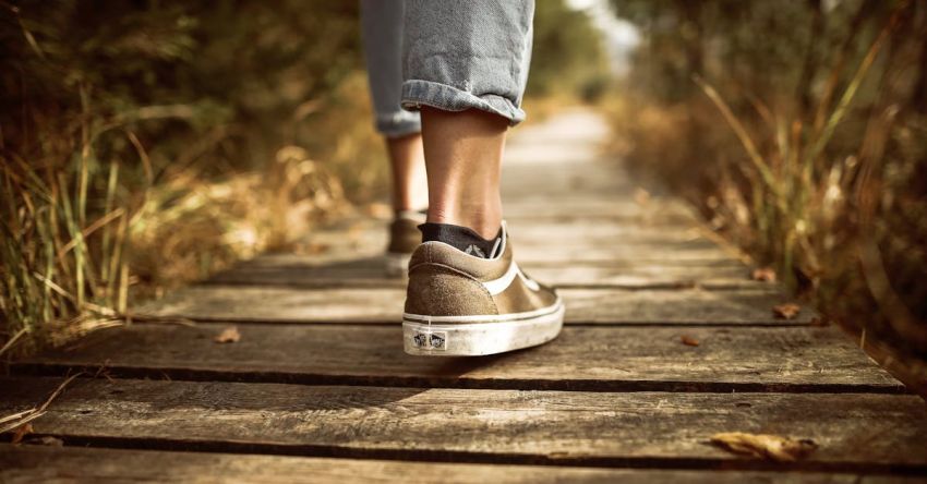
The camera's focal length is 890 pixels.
camera range to the sneaker @ (474,303) (mm): 769
nearer item, the surface at (388,17) vs the wooden plank @ (502,370): wooden plank @ (502,370)
Euclidean distance the wooden plank @ (502,370) to the surface at (450,208) (mm): 150
the white rubber sole @ (480,333) depth from viewpoint (mm): 765
distance camera to the surface at (490,307) (mm): 781
